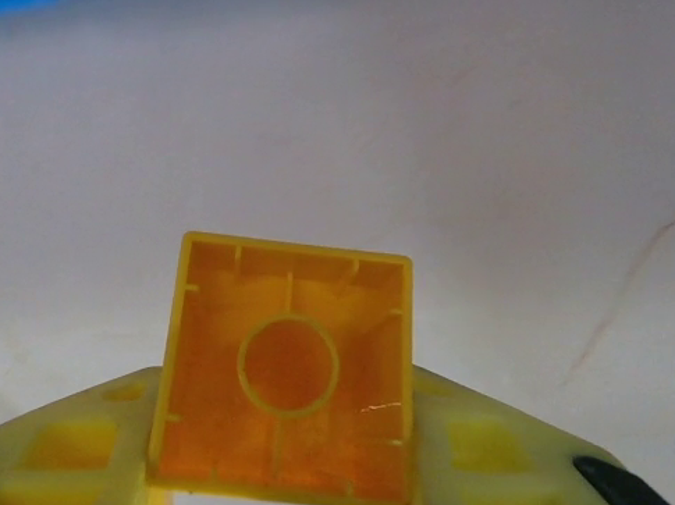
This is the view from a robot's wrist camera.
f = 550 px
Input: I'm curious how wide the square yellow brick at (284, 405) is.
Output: 3.2 centimeters wide.
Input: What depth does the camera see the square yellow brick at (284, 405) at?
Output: It's about 7.6 centimeters away.
